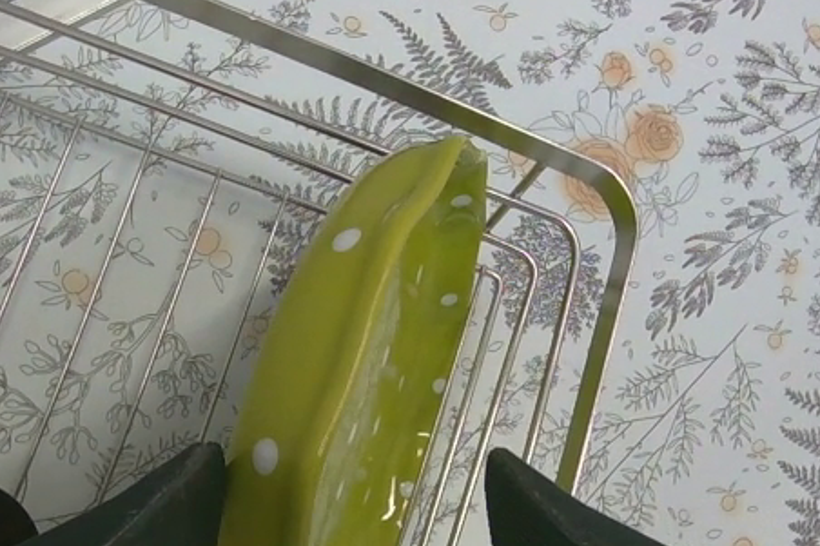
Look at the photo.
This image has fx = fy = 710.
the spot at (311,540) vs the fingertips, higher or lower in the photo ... lower
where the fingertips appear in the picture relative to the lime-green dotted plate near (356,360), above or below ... below
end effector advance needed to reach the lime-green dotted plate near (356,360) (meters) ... 0.014
